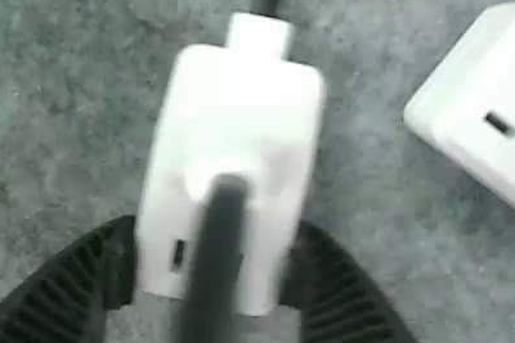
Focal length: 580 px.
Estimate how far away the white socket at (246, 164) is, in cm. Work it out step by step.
Real span ≈ 3.0 cm
Edge pixels: (152, 143), (309, 178)
Span in the image = √((309 - 152)² + (178 - 143)²) = 161 px
Distance from the camera = focal length · real span / span in the image = 580 · 3.0 / 161 = 10.8 cm
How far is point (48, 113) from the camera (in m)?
0.129
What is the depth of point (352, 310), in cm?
10.0
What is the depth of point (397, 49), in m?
0.120
